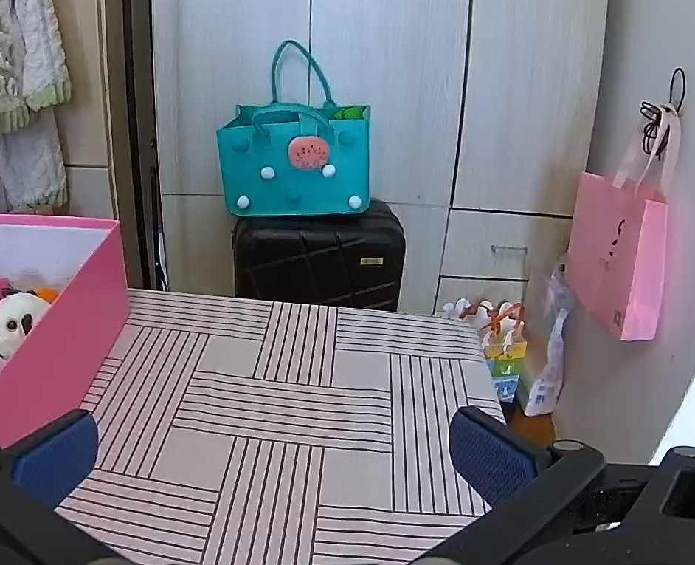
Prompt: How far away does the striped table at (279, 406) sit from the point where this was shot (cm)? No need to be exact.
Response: That's 46 cm.

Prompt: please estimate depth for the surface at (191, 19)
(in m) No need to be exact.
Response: I'd say 1.08 m.

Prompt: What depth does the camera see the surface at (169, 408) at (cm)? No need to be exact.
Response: Looks like 44 cm.

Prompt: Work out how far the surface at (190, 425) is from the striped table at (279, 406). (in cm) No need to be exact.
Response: Approximately 8 cm.

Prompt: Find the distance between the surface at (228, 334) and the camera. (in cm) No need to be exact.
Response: It's 54 cm away.

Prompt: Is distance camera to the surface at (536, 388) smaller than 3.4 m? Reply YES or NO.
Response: YES

